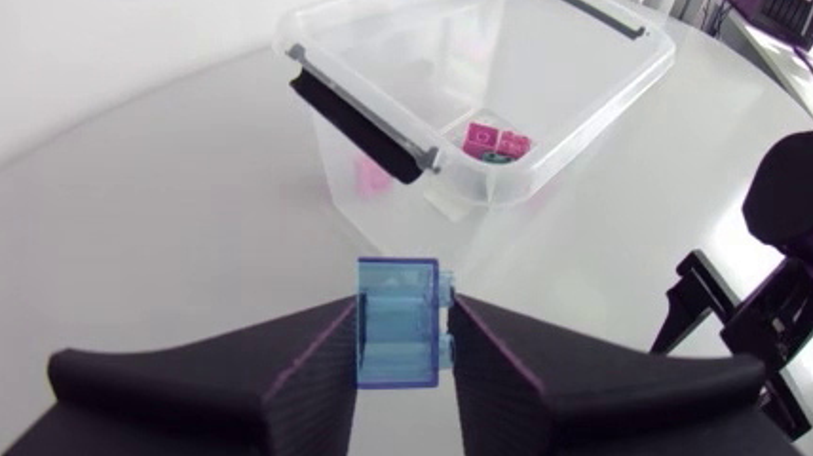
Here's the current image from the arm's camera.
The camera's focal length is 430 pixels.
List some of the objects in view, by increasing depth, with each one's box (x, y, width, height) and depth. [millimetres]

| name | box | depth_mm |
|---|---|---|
| pink toy brick | [355, 156, 38, 42] | 314 |
| pink toy brick | [496, 131, 36, 29] | 422 |
| pink toy brick | [462, 122, 38, 36] | 424 |

